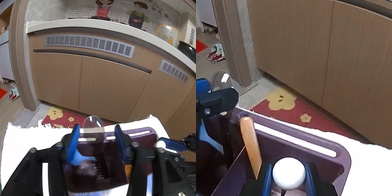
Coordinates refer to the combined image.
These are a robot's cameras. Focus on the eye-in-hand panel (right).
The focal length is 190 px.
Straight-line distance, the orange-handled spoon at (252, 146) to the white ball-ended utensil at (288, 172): seven centimetres.
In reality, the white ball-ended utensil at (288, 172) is two centimetres wide.
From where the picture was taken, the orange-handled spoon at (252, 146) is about sixteen centimetres away.
